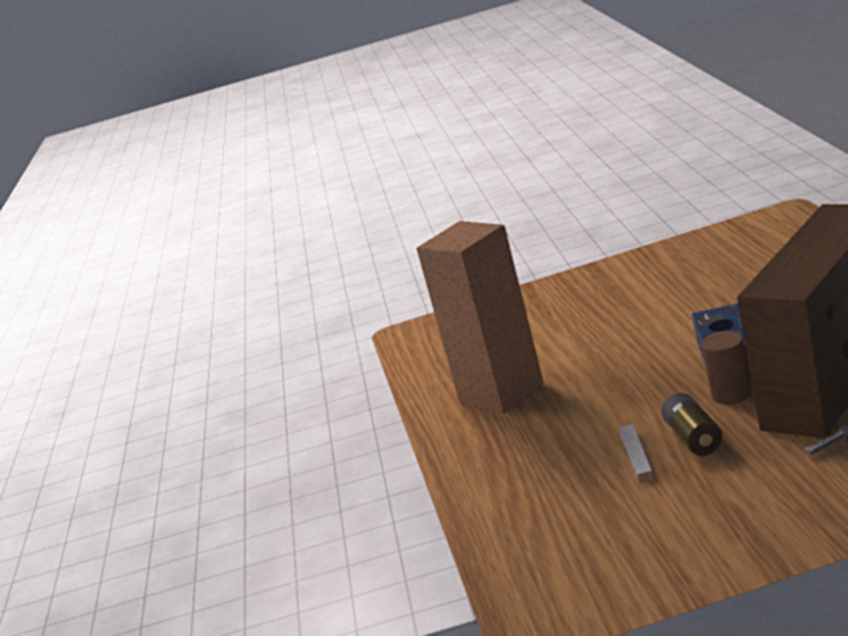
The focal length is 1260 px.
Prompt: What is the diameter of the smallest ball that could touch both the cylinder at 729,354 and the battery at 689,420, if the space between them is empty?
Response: 2.3 cm

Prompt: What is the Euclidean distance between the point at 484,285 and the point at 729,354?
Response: 19.0 cm

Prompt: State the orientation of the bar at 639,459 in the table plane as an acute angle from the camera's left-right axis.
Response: 88°

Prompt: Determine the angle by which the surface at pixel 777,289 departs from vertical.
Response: 90°

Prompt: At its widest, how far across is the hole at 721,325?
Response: 2.0 cm

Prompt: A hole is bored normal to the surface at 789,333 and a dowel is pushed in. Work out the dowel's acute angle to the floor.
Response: 0°

